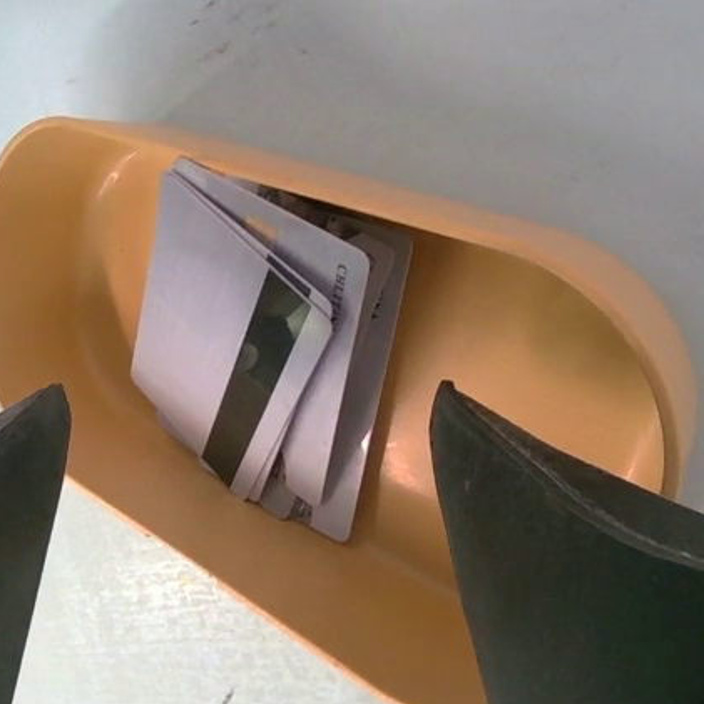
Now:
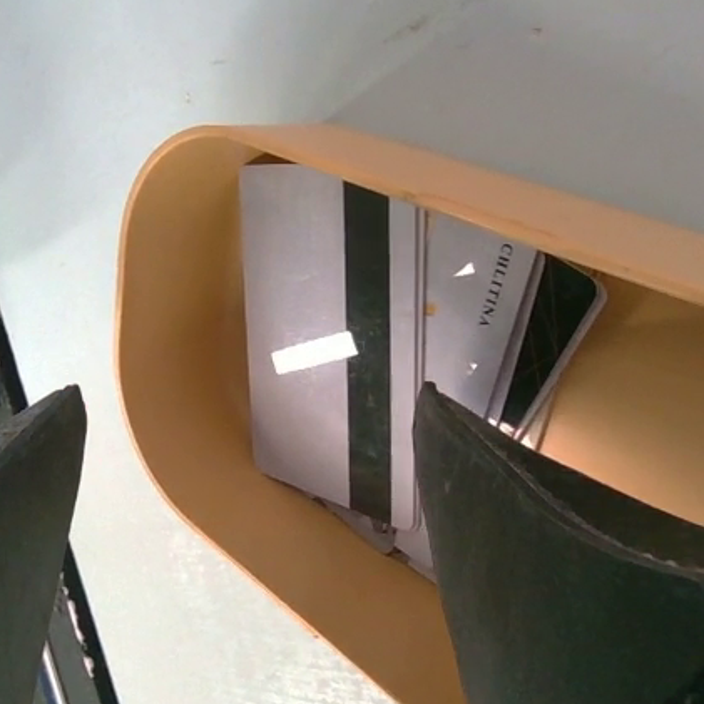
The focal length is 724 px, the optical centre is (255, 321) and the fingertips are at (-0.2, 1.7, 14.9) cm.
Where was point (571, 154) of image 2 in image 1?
[333, 143]
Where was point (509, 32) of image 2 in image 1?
[285, 54]
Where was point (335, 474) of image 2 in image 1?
[203, 431]
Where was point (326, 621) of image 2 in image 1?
[188, 548]
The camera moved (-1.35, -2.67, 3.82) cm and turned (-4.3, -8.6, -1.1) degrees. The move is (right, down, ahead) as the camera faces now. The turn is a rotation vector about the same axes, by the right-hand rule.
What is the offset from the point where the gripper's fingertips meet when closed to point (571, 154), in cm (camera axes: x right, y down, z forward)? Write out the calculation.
In image 1: (333, 143)
Lens distortion: small
Corrected for the turn = (333, 143) rotated by (4.3, 8.6, 1.1) degrees = (453, 81)
Disparity in x = 453 - 571 = -118 px
Pixels from centre = 453 - 255 = 198 px
Depth = (focal length × move right - pixels from centre × move ahead) / disparity = (724 × (-1.35) - 198 × 3.82) / (-118) = (-977.4 - 756.36) / (-118) = -1733.76 / (-118) = 14.7 cm
Right of the camera = (x - centre x) × depth / focal length = (571 - 255) × 14.7 / 724 = 6.4 cm
Down from the camera = (y - centre y) × depth / focal length = (154 - 321) × 14.7 / 724 = -3.4 cm
Offset = (right, down, depth) - fingertips = (6.4, -3.4, 14.7) - (-0.2, 1.7, 14.9) = (6.6, -5.1, -0.2) cm
Would the fingertips close on that exact spot? no
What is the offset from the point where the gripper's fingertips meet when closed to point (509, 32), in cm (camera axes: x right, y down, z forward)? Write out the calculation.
In image 1: (285, 54)
Lens distortion: small
Corrected for the turn = (285, 54) rotated by (4.3, 8.6, 1.1) degrees = (404, -14)
Disparity in x = 404 - 509 = -105 px
Pixels from centre = 404 - 255 = 149 px
Depth = (focal length × move right - pixels from centre × move ahead) / disparity = (724 × (-1.35) - 149 × 3.82) / (-105) = (-977.4 - 569.18) / (-105) = -1546.58 / (-105) = 14.7 cm
Right of the camera = (x - centre x) × depth / focal length = (509 - 255) × 14.7 / 724 = 5.2 cm
Down from the camera = (y - centre y) × depth / focal length = (32 - 321) × 14.7 / 724 = -5.9 cm
Offset = (right, down, depth) - fingertips = (5.2, -5.9, 14.7) - (-0.2, 1.7, 14.9) = (5.4, -7.6, -0.2) cm
Would the fingertips close on that exact spot? no
